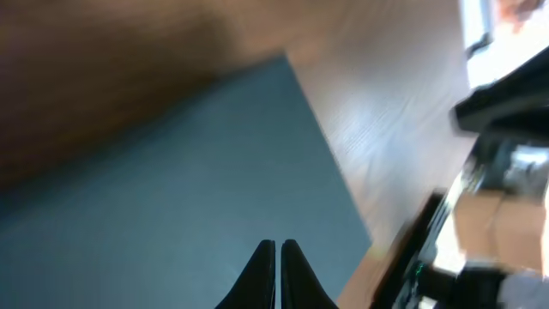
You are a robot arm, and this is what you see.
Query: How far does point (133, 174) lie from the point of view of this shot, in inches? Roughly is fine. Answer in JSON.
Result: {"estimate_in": 5}
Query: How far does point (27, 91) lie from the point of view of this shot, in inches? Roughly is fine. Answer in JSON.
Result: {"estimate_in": 7}
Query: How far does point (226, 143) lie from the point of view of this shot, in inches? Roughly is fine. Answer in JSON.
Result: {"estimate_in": 6}
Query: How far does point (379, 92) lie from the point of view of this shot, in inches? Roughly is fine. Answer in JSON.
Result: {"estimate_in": 17}
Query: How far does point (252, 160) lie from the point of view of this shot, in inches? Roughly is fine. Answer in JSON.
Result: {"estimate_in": 7}
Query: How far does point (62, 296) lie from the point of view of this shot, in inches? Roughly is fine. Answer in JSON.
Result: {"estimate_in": 4}
